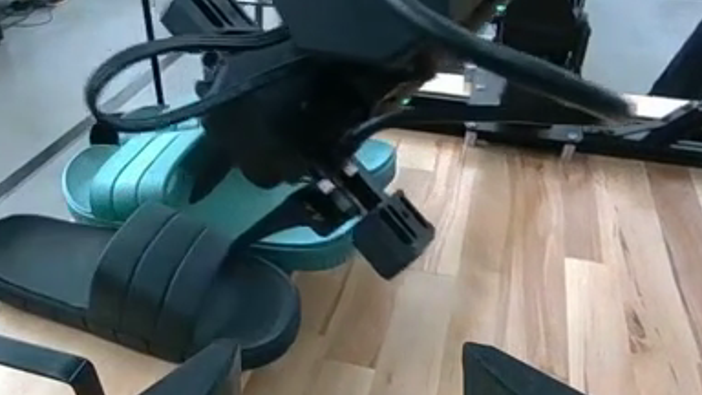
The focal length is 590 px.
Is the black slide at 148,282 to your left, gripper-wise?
yes
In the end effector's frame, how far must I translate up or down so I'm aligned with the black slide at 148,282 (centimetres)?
7.6 down
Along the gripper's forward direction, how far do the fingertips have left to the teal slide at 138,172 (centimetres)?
35.8
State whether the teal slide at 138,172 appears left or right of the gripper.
left
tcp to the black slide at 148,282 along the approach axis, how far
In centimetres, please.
24.0
